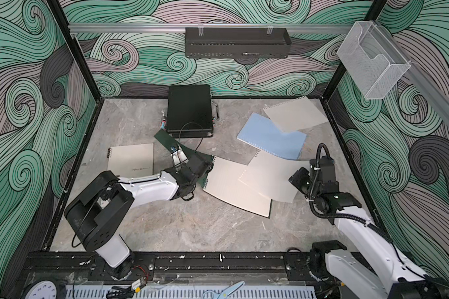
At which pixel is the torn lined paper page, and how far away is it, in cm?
(292, 116), 116.8 cm
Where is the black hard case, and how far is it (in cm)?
(189, 108), 113.5 cm
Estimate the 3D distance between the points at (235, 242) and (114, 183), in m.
0.505
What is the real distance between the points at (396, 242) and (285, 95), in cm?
74.2
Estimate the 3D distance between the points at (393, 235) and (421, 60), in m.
0.599
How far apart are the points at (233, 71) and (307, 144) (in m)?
0.480
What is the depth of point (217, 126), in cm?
112.0
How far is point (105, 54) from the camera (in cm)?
109.6
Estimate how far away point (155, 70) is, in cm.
117.7
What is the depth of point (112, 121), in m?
1.142
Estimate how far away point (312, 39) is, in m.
1.030
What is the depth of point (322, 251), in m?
0.645
